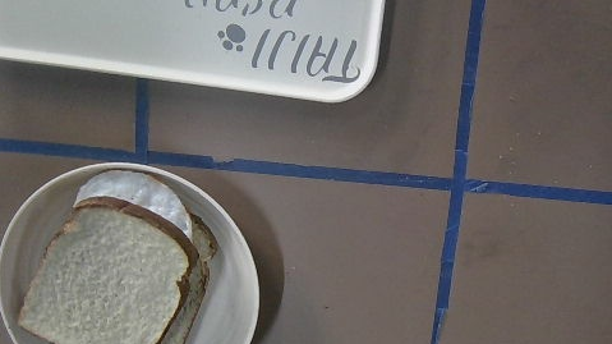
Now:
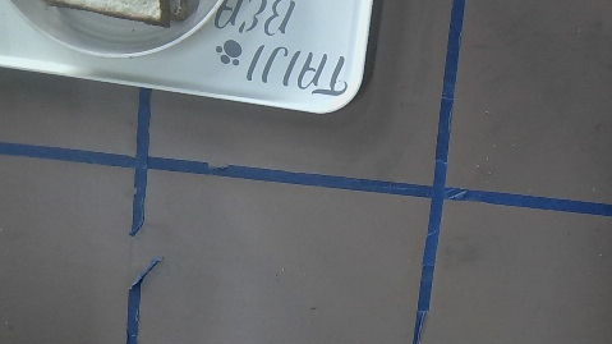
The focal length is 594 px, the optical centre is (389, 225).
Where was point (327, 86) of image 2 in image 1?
[339, 72]
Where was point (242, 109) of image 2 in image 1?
[247, 98]
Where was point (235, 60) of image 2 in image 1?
[239, 46]
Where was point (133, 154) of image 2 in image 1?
[132, 148]
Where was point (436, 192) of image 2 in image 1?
[456, 184]
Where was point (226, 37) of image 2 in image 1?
[228, 21]
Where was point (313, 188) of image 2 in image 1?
[325, 182]
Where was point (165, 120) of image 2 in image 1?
[164, 112]
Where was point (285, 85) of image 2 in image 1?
[293, 72]
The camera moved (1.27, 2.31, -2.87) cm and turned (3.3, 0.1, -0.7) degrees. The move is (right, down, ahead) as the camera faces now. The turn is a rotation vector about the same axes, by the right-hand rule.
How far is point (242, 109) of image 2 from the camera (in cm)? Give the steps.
Match in image 1: (247, 98)
Lens distortion: small
Corrected for the turn = (247, 98) rotated by (-3.3, -0.1, 0.7) degrees = (249, 132)
Disparity in y = 132 − 109 = 23 px
Pixels from centre = 132 − 225 = -93 px
Depth = (focal length × move down − pixels from centre × move ahead) ÷ disparity = (594 × 2.31 − (-93) × (-2.87)) ÷ 23 = (1372.14 − 266.91) ÷ 23 = 1105.23 ÷ 23 = 48.1 cm
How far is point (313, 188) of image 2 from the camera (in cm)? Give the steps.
Match in image 1: (325, 182)
Lens distortion: small
Corrected for the turn = (325, 182) rotated by (-3.3, -0.1, 0.7) degrees = (324, 215)
Disparity in y = 215 − 188 = 27 px
Pixels from centre = 215 − 225 = -10 px
Depth = (focal length × move down − pixels from centre × move ahead) ÷ disparity = (594 × 2.31 − (-10) × (-2.87)) ÷ 27 = (1372.14 − 28.7) ÷ 27 = 1343.44 ÷ 27 = 49.8 cm
